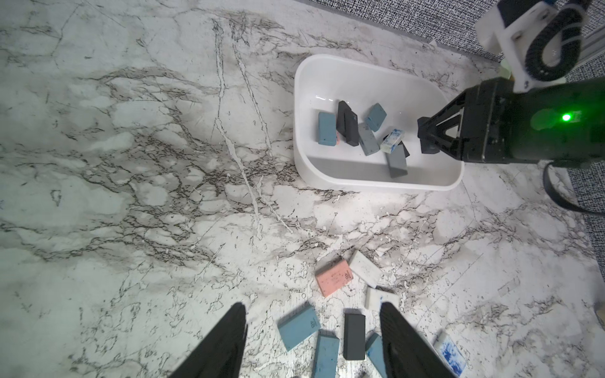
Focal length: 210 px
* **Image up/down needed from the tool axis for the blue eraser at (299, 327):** down
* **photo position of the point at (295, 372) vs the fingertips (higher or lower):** lower
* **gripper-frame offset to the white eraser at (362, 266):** right: 6.8 cm, down: 11.3 cm, forward: 13.8 cm
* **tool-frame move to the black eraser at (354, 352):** right: 5.1 cm, down: 17.5 cm, forward: 7.7 cm
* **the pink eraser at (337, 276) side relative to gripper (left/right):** right
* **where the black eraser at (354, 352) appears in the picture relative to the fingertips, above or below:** below
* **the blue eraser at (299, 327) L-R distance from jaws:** left: 1.1 cm
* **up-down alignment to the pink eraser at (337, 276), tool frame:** down: 11.3 cm
